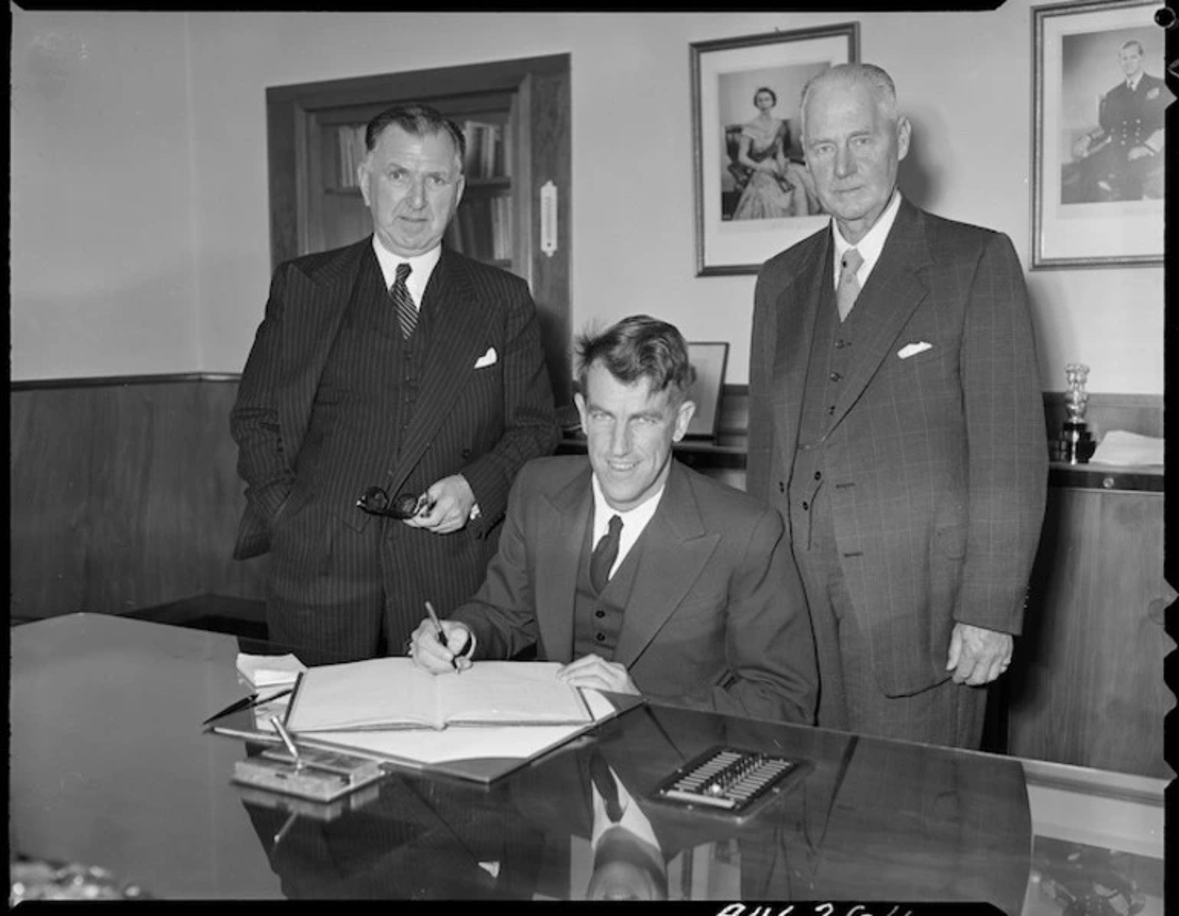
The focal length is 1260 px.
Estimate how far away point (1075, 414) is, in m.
3.71
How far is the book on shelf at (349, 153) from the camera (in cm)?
541.0
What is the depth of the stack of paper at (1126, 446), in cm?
352.5
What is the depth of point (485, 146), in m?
5.02
